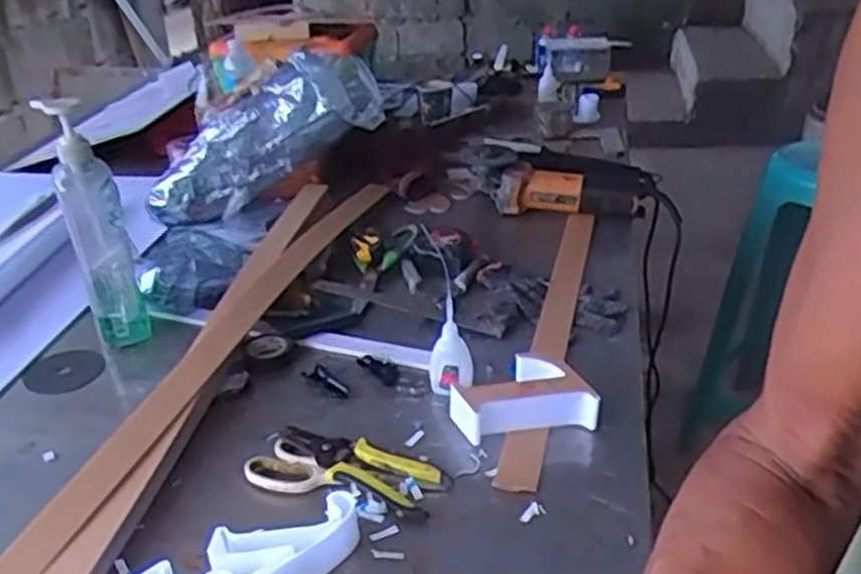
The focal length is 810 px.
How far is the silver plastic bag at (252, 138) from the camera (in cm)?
128.1
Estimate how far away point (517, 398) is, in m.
0.793
